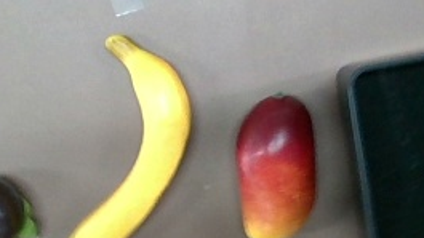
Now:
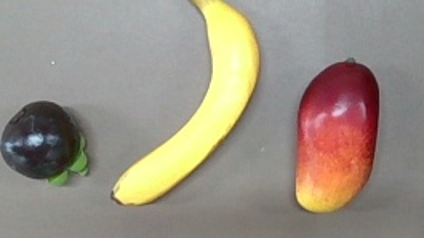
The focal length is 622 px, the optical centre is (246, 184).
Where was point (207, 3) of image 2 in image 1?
[127, 55]
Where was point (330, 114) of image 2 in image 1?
[267, 152]
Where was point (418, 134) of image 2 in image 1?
hidden
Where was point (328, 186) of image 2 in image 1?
[275, 221]
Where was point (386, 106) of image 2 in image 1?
[321, 131]
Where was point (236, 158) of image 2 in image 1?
[182, 199]
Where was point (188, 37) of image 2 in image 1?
[114, 88]
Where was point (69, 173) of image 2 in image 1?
out of view
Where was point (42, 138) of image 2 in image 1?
out of view
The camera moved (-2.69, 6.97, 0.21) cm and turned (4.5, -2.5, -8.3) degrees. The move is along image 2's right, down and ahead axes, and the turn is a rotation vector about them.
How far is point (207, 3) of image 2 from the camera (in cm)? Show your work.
Same point in image 1: (127, 55)
Lens distortion: small
With the camera's turn undone = (127, 55) rotated by (-4.5, 2.5, 8.3) degrees = (172, 92)
Disparity in y = 92 - 3 = 89 px
Pixels from centre = 92 - 184 = -92 px
Depth = (focal length · move down - pixels from centre · move ahead) / disparity = (622 · 6.97 - (-92) · 0.21) / 89 = (4335.34 - (-19.32)) / 89 = 4354.66 / 89 = 48.9 cm
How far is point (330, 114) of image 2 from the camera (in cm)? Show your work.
Same point in image 1: (267, 152)
Lens distortion: small
With the camera's turn undone = (267, 152) rotated by (-4.5, 2.5, 8.3) degrees = (295, 206)
Disparity in y = 206 - 114 = 92 px
Pixels from centre = 206 - 184 = 22 px
Depth = (focal length · move down - pixels from centre · move ahead) / disparity = (622 · 6.97 - 22 · 0.21) / 92 = (4335.34 - 4.62) / 92 = 4330.72 / 92 = 47.1 cm
